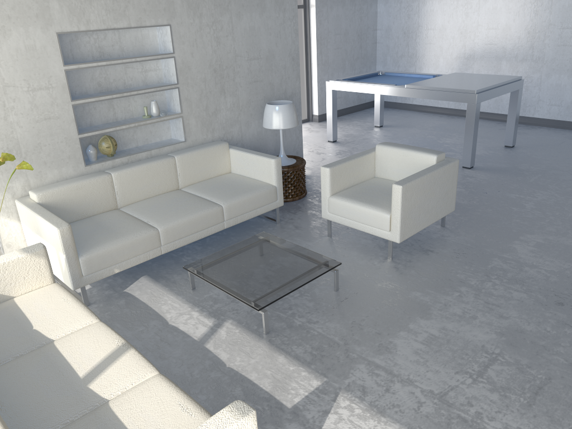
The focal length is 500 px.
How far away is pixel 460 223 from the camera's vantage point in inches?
164

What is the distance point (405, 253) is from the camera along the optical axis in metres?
3.73

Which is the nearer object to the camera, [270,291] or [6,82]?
[270,291]

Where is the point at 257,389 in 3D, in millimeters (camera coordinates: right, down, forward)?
(-144, 878, 2482)

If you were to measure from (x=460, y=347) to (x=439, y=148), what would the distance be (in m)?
4.05

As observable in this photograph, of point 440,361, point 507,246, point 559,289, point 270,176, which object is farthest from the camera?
point 270,176

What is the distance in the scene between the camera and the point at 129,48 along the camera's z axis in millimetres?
4102

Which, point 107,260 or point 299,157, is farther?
point 299,157

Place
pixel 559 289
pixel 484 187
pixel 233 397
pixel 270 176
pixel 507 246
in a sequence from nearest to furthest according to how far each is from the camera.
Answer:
1. pixel 233 397
2. pixel 559 289
3. pixel 507 246
4. pixel 270 176
5. pixel 484 187

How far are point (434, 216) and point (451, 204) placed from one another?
0.25 m

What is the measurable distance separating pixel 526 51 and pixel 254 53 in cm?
431

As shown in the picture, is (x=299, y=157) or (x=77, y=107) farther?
(x=299, y=157)

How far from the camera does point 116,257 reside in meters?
3.30

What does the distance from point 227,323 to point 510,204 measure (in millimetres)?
2913

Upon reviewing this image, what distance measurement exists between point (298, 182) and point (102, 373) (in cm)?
304

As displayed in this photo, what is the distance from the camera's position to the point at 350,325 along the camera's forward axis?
2.93 m

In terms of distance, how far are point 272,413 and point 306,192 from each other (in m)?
2.92

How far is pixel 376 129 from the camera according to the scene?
24.3 ft

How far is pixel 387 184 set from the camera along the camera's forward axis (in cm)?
404

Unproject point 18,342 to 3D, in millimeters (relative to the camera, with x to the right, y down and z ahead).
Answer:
(-1249, 596, 2315)

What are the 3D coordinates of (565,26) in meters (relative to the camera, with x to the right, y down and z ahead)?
(3.65, -2.46, 6.49)

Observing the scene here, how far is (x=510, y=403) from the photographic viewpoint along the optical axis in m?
2.32

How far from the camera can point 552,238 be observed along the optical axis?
384cm
